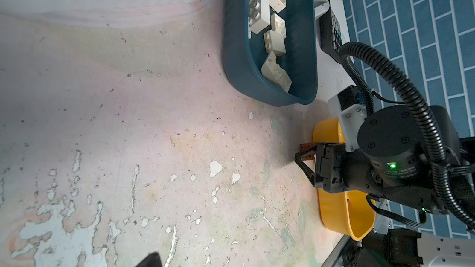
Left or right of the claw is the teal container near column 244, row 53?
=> left
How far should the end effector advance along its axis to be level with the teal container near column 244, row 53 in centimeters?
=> 20.4
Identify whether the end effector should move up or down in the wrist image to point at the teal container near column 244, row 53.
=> up
